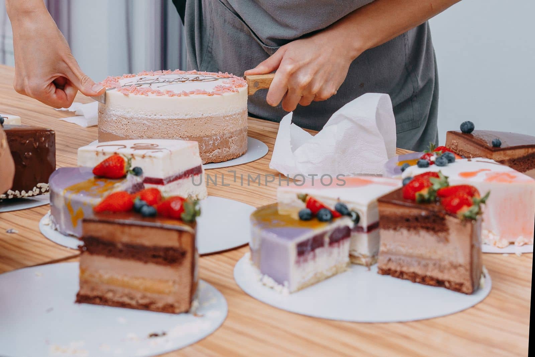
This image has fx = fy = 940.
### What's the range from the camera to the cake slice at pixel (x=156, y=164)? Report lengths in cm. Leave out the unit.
95.8

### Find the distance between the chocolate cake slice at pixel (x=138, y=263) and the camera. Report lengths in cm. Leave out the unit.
77.5

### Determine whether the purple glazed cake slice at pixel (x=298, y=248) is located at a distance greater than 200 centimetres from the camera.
no

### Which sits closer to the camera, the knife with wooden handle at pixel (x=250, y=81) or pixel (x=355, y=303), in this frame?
pixel (x=355, y=303)

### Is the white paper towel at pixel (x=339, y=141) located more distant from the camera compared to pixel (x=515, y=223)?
yes

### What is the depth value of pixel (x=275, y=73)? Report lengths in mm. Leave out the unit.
1191

